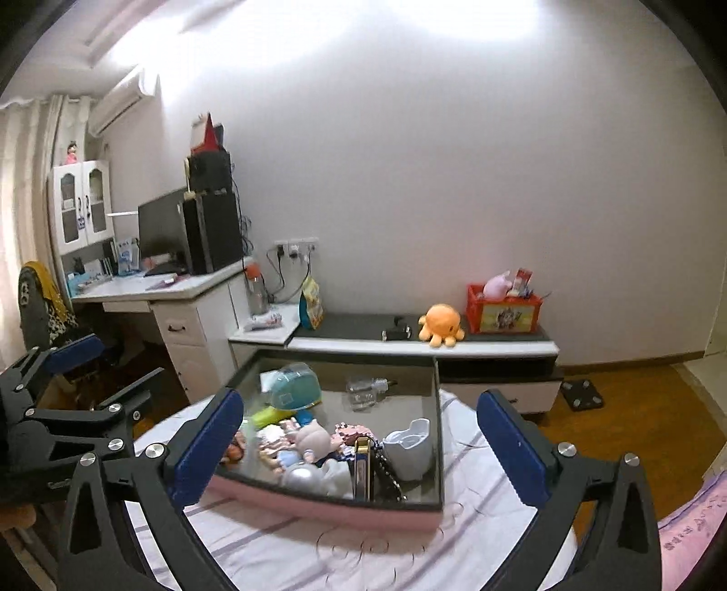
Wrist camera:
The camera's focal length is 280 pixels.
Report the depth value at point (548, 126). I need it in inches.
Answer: Close to 35.2in.
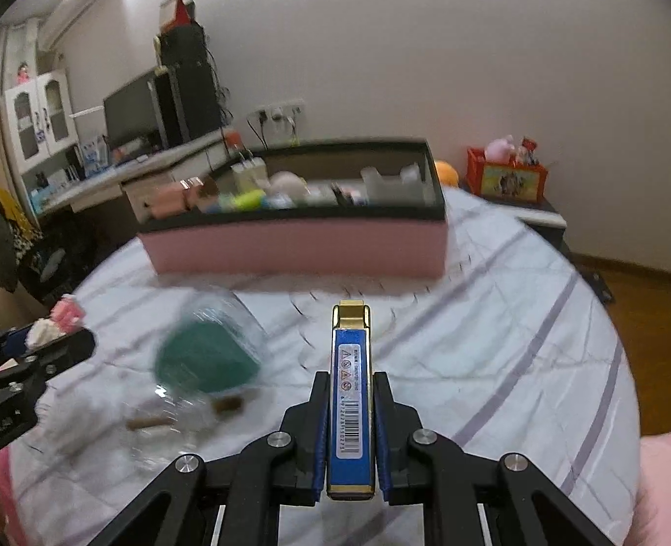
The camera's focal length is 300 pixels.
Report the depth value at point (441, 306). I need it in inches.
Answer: Close to 7.4in.
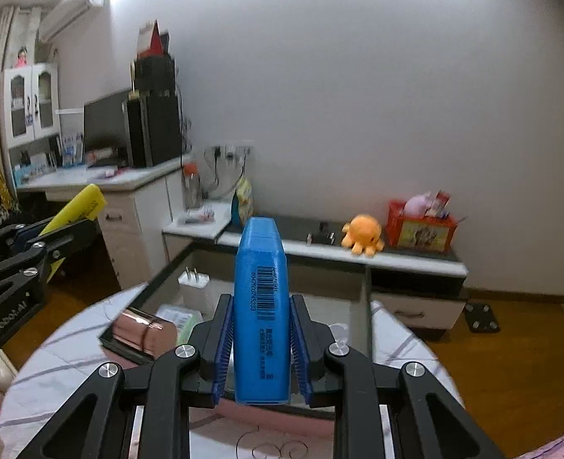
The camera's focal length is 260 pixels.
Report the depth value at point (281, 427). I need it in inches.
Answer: Close to 7.1in.
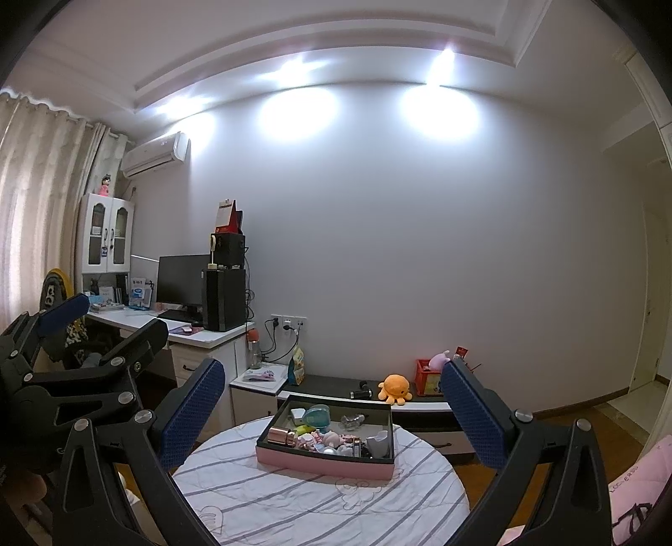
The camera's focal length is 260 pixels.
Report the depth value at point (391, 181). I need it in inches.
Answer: Close to 59.7in.
